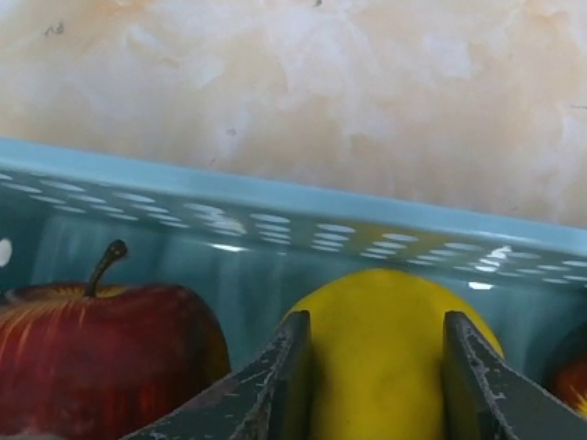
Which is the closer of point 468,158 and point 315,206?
point 315,206

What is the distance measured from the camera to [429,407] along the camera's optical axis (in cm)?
12.2

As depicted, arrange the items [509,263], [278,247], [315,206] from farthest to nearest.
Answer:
[278,247] > [509,263] > [315,206]

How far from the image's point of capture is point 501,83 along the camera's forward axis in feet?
0.701

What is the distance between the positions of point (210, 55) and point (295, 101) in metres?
0.032

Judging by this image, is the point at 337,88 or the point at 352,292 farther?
the point at 337,88

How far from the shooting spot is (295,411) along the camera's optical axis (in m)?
0.106

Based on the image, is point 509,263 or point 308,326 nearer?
point 308,326

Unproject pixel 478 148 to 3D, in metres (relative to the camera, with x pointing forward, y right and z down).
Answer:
(0.211, 0.067, -0.026)

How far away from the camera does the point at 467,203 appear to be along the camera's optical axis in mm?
210

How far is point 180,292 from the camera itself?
0.508 ft

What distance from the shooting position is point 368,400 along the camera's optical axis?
120mm

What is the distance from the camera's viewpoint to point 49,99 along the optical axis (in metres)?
0.214

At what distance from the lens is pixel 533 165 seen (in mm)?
210

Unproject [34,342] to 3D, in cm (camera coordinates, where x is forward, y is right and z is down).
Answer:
(13.5, -5.3, 2.6)

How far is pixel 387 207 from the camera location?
0.127 metres

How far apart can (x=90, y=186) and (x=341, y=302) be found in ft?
0.198

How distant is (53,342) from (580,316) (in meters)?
0.165

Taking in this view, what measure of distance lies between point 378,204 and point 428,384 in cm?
4.0

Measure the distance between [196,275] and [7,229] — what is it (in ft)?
0.180

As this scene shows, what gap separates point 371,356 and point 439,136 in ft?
0.359

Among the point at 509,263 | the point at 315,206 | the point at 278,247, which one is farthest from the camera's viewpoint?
the point at 278,247

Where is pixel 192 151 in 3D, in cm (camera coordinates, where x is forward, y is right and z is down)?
(21.2, -3.3, -2.3)
